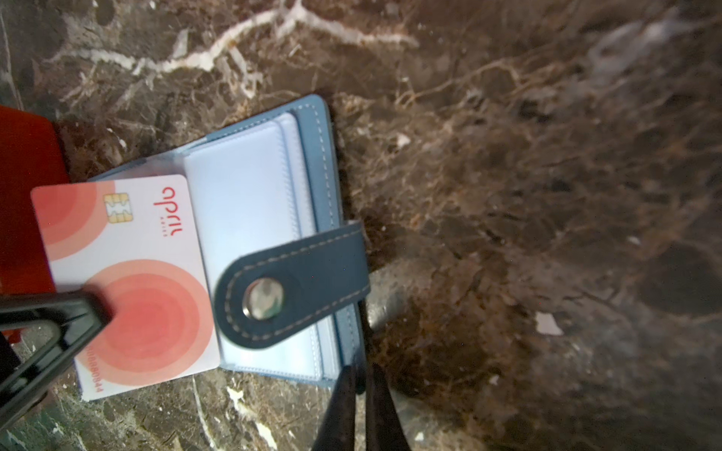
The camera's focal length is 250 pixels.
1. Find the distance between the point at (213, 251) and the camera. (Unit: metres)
Roughly 0.114m
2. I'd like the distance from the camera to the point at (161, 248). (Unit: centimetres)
Roughly 11.3cm
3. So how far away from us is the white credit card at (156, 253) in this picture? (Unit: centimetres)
Roughly 11.2cm
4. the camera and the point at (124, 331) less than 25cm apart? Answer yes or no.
Yes
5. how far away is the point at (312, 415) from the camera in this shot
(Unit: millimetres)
Roughly 117mm
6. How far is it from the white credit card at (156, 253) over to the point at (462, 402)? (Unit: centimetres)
Roughly 13.7cm
